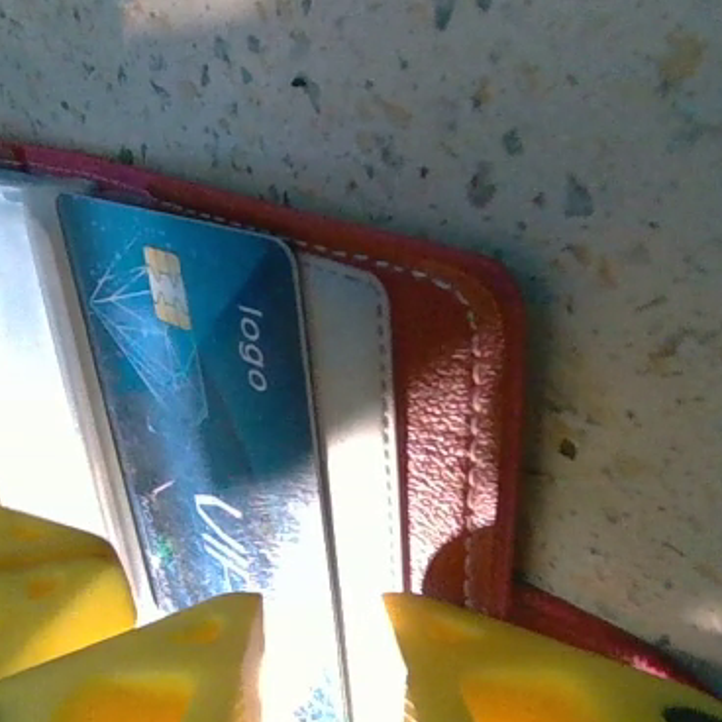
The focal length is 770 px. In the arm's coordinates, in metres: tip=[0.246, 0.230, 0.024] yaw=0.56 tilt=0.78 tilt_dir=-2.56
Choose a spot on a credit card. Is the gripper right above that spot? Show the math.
Credit card: pixel (191, 299)
Going straight down, the gripper lands at: (366, 593)
Offset right in the picture: about -0.030 m
Offset up in the picture: about 0.033 m
Picture right, in the arm's axes = (cos(yaw), sin(yaw)) = (cos(0.56), sin(0.56)) = (0.847, 0.531)
Picture up, in the arm's axes = (-sin(yaw), cos(yaw)) = (-0.531, 0.847)
Move = offset right * picture right + offset up * picture up = -0.030 * (0.847, 0.531) + 0.033 * (-0.531, 0.847) = (-0.043, 0.012) m
New position = tip + move = (0.246, 0.230) + (-0.043, 0.012) = (0.203, 0.242) m
Distance to move = sqrt((-0.043)^2 + 0.012^2) = 0.045 m
Lined up (within 0.02 m)? 0.045 >= 0.02, so no
